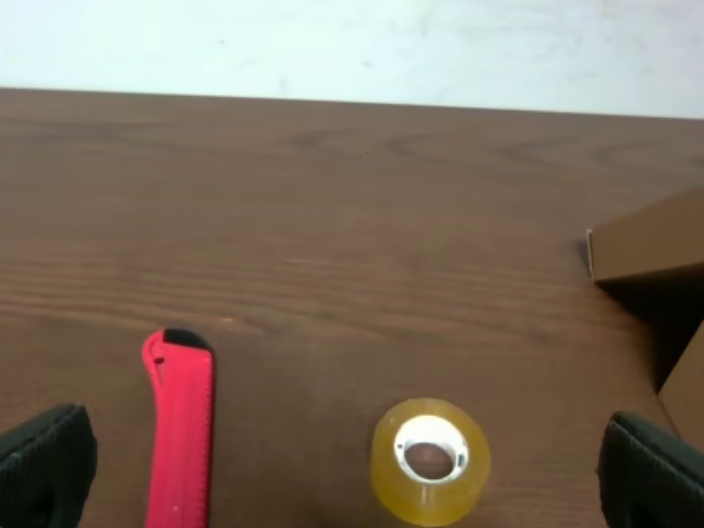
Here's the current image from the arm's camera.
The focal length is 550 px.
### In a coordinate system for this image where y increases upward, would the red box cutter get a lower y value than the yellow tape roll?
no

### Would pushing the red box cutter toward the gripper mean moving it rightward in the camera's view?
yes

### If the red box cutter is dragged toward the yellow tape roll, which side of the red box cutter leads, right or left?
right

